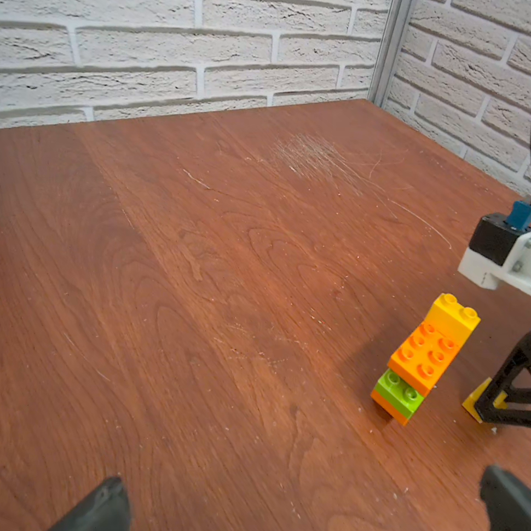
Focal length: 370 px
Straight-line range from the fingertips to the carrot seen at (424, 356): 17.7 cm.
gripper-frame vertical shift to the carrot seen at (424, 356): 7.2 cm down.
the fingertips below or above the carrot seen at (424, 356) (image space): Below.
